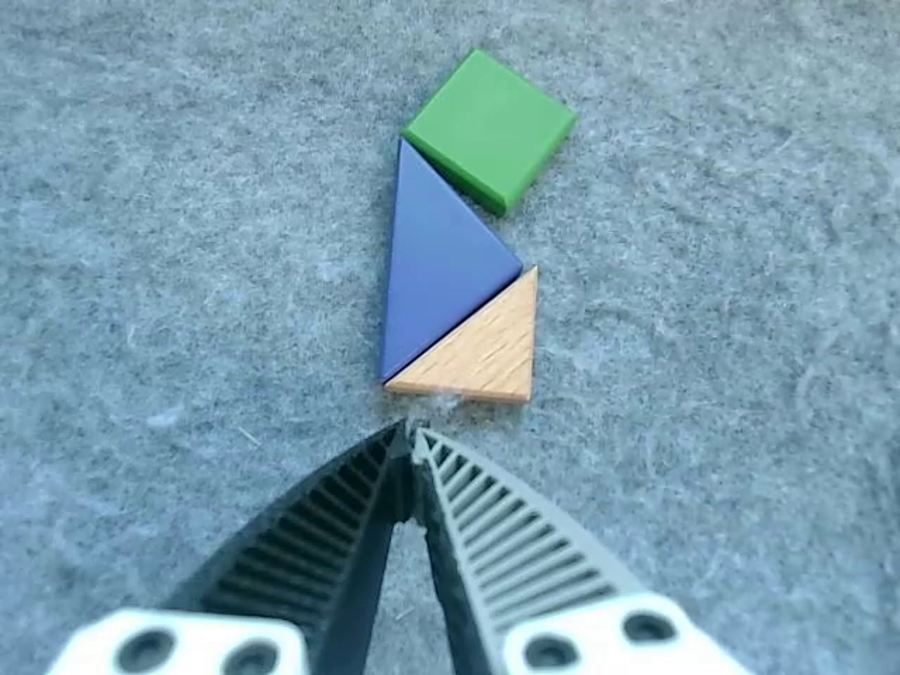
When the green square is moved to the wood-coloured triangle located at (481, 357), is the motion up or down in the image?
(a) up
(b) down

(b)

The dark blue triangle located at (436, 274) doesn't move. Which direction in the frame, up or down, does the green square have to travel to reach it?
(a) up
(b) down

(b)

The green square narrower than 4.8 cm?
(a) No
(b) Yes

(b)

